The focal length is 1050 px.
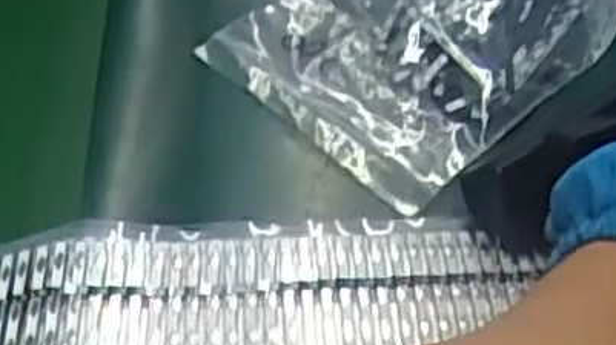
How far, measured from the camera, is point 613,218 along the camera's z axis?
1.026ft

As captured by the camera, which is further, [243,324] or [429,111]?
[429,111]

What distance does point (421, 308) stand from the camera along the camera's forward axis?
1.173ft

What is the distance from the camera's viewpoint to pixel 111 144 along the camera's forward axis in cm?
42.3

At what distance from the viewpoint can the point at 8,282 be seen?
14.40 inches

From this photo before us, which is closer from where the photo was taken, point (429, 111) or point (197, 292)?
point (197, 292)

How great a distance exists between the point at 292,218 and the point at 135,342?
0.250 feet

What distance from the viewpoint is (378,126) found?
416 mm

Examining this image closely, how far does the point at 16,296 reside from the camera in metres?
0.361

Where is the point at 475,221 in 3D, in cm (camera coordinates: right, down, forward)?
(6.2, 1.8, 38.7)

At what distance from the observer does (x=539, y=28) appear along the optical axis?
44.8 cm

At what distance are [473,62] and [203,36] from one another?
0.119 meters

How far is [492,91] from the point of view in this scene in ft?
1.369

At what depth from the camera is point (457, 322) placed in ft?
1.173

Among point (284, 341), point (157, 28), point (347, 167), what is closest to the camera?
point (284, 341)

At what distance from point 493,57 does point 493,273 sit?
10.6cm

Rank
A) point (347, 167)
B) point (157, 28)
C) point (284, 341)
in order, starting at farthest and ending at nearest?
1. point (157, 28)
2. point (347, 167)
3. point (284, 341)

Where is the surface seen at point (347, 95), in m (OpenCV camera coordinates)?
(0.017, -0.032, 0.433)

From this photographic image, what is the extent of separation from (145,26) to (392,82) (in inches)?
4.37

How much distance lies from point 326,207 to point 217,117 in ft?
0.213

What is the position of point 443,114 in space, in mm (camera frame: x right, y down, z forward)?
(55, -24, 421)

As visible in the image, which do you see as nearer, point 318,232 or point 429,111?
point 318,232

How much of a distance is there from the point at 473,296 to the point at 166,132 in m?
0.141
